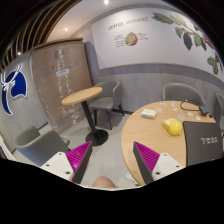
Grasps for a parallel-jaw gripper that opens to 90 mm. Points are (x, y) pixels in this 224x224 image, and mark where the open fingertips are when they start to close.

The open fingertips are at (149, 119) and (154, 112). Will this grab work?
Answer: Yes

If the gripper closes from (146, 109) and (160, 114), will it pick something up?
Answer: No

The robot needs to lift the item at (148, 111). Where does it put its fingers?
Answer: [[144, 118], [157, 113]]

